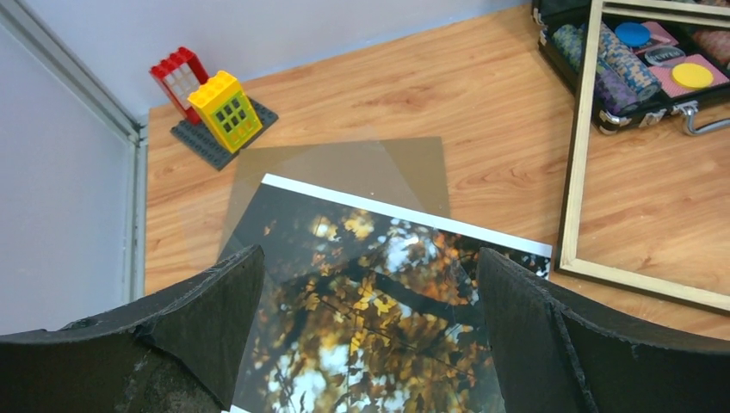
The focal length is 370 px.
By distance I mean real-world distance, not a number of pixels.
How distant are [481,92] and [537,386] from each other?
21.76 inches

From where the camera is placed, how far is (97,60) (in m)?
0.555

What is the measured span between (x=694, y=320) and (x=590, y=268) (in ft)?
0.401

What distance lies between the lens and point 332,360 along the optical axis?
40.6 centimetres

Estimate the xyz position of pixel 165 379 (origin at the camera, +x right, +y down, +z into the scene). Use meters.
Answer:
(-0.044, 0.036, 0.078)

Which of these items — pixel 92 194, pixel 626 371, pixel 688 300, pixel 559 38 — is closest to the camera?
pixel 626 371

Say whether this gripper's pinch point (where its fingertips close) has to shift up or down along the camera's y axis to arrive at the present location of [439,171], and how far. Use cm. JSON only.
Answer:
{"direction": "up", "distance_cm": 7.1}

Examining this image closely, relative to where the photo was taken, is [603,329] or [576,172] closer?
[603,329]

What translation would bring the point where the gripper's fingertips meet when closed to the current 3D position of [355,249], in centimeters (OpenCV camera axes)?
(-1.9, 3.1, 32.0)

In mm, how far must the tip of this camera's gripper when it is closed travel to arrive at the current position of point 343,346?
296

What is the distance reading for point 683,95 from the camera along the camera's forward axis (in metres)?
0.491

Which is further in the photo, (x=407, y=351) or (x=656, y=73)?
(x=656, y=73)

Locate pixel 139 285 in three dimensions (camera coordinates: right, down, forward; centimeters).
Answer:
(-31.6, 10.2, 50.3)

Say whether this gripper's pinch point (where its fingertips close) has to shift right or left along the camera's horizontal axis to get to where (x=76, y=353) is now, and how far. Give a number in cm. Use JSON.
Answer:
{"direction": "left", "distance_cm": 4.2}

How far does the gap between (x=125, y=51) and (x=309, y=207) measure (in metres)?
0.376

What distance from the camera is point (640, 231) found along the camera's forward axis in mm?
444

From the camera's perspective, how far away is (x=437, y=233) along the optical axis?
1.530 ft

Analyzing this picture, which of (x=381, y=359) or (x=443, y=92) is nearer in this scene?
(x=381, y=359)

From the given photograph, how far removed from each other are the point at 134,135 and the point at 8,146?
0.773 ft

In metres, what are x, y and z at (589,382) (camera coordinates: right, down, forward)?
(0.043, 0.034, 0.073)

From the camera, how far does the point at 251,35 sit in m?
0.591

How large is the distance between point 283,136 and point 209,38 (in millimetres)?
193

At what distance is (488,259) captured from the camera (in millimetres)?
135

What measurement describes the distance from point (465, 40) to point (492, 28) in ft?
0.187

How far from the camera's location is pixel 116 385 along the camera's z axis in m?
0.063

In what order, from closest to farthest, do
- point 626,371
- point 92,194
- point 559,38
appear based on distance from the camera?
1. point 626,371
2. point 92,194
3. point 559,38

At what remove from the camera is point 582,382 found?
0.247 feet
